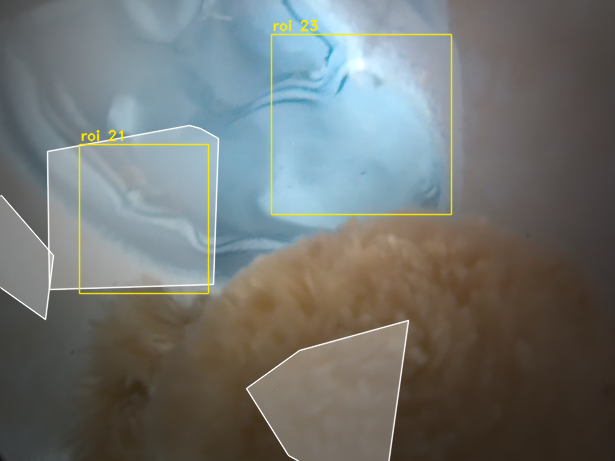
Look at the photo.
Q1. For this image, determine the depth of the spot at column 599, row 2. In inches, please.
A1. 6.1 inches

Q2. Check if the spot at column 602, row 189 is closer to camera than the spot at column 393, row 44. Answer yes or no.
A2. No

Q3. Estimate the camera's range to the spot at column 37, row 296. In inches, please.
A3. 12.2 inches

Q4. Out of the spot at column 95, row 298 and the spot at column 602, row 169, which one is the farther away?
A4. The spot at column 95, row 298

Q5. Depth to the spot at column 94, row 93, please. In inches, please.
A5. 5.7 inches

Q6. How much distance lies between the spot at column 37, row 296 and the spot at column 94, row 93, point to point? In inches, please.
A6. 8.0 inches

